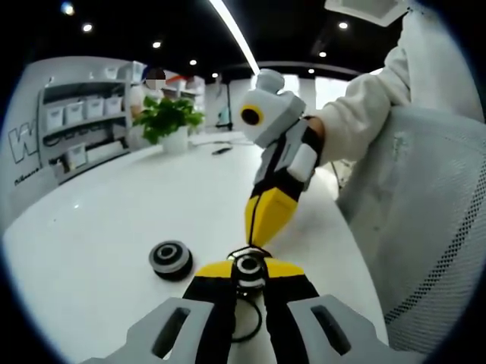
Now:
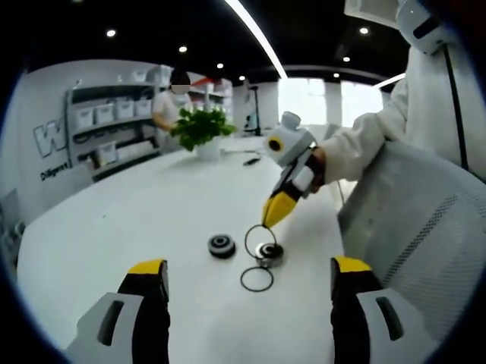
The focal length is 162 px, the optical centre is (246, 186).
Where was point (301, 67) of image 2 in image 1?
[276, 64]
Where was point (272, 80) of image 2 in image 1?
[246, 77]
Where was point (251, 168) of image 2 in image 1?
[221, 157]
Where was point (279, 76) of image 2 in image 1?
[253, 73]
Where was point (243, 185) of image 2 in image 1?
[210, 175]
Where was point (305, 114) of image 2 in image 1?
hidden
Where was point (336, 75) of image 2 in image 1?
[311, 71]
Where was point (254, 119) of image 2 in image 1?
[226, 114]
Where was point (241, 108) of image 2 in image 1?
[213, 105]
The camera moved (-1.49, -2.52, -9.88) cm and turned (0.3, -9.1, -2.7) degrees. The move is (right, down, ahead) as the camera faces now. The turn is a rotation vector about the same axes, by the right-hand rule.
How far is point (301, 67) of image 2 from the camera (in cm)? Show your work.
Match in image 1: (276, 64)
Lens distortion: too large to triangulate
Depth ≈ 352.4 cm
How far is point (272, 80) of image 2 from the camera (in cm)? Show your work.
Match in image 1: (246, 77)
Lens distortion: too large to triangulate
Depth ≈ 444.1 cm
